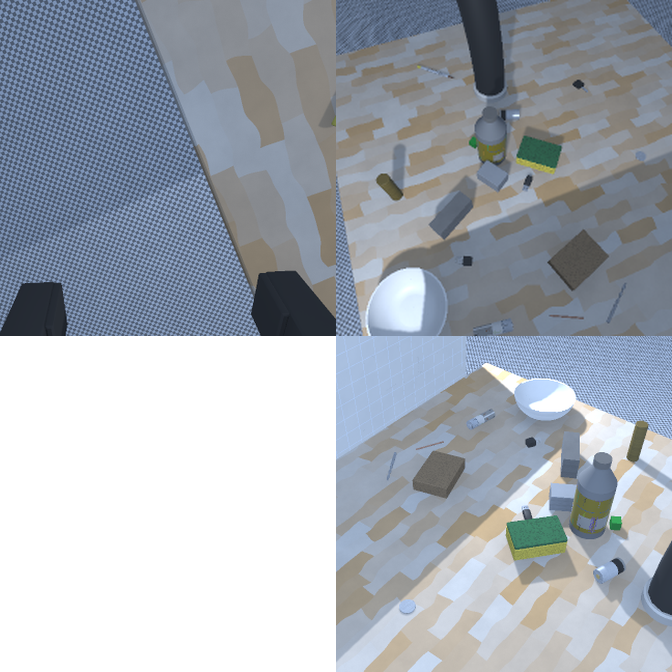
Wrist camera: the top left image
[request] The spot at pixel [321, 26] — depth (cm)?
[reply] 36.6 cm
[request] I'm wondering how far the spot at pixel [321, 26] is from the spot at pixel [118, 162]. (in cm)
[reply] 83.9 cm
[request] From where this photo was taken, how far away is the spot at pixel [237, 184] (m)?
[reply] 0.387 m
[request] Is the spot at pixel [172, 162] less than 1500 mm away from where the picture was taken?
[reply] Yes
